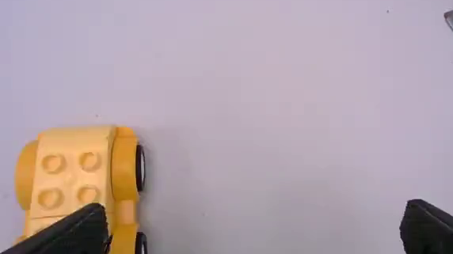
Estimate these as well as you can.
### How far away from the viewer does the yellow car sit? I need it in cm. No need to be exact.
About 15 centimeters.

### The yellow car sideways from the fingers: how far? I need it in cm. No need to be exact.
Left by 9 centimeters.

